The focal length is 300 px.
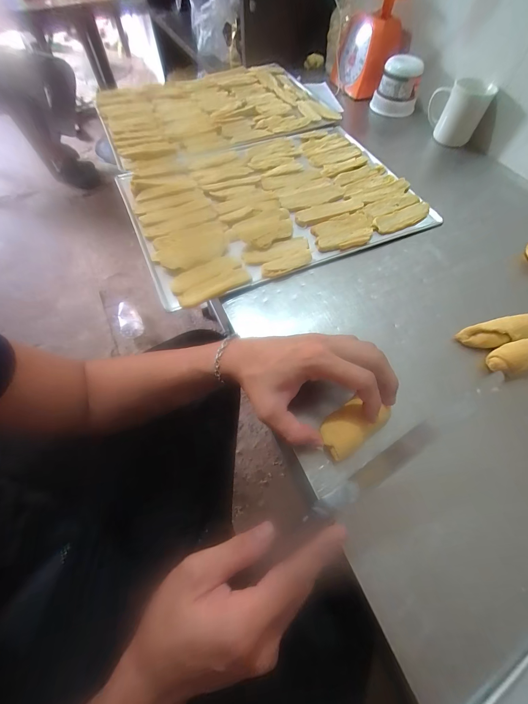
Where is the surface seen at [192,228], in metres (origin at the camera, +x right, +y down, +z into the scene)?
(-0.108, -0.187, 0.454)

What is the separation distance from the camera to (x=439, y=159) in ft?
1.976

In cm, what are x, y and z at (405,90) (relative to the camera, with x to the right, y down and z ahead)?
(29.0, -53.5, 61.6)

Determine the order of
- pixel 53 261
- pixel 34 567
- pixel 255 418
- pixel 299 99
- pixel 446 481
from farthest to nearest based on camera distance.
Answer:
pixel 53 261 → pixel 255 418 → pixel 299 99 → pixel 34 567 → pixel 446 481

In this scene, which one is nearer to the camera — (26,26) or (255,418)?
(255,418)

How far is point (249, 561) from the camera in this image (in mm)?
223

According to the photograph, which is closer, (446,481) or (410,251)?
(446,481)

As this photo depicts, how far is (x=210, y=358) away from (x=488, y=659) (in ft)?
1.114

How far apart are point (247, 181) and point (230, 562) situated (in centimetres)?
53.0

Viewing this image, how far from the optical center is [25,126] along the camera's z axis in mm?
1524

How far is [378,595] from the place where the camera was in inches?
9.88

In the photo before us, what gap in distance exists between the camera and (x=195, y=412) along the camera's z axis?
433mm

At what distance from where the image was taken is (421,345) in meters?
0.373

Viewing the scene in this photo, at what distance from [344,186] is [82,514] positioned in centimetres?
62.5

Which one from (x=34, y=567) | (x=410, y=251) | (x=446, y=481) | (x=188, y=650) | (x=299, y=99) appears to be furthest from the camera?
(x=299, y=99)

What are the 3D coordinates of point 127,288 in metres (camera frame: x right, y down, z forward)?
(-0.619, -0.286, 1.361)

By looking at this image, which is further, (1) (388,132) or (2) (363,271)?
(1) (388,132)

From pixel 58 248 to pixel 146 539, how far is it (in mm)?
1555

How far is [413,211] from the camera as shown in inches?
19.18

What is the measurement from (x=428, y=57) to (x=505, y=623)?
0.901m

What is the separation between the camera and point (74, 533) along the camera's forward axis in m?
0.369

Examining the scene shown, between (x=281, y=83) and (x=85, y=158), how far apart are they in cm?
164.4

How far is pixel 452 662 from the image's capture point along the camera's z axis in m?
0.230
